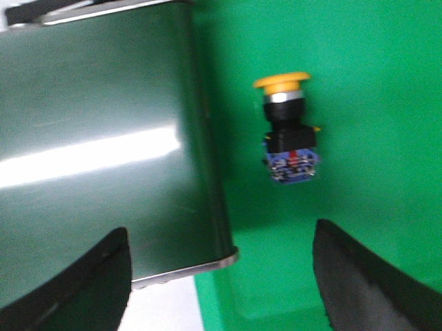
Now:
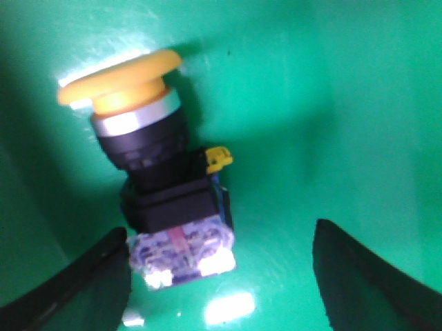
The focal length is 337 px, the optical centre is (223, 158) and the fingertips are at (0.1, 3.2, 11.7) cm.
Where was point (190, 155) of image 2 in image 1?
[302, 125]
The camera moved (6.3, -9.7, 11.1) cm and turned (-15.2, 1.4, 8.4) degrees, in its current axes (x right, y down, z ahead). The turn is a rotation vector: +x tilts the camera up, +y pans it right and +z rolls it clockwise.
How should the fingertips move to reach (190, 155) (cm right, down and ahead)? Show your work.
Match in image 1: (302, 125)
Lens distortion: small
Without the rotation = (302, 125) rotated by (15.2, -1.4, -8.4) degrees = (286, 19)
Disparity in y = 19 - 155 = -136 px
Pixels from centre = 19 - 158 = -139 px
Depth = (focal length · move down - pixels from centre · move ahead) / disparity = (337 · (-9.7) - (-139) · 11.1) / (-136) = (-3268.9 - (-1542.9)) / (-136) = -1726 / (-136) = 12.7 cm
Right of the camera = (x - centre x) · depth / focal length = (190 - 223) · 12.7 / 337 = -1.2 cm
Down from the camera = (y - centre y) · depth / focal length = (155 - 158) · 12.7 / 337 = -0.1 cm
Offset = (right, down, depth) - fingertips = (-1.2, -0.1, 12.7) - (0.1, 3.2, 11.7) = (-1.3, -3.3, 1.0) cm
Between the fingers? no
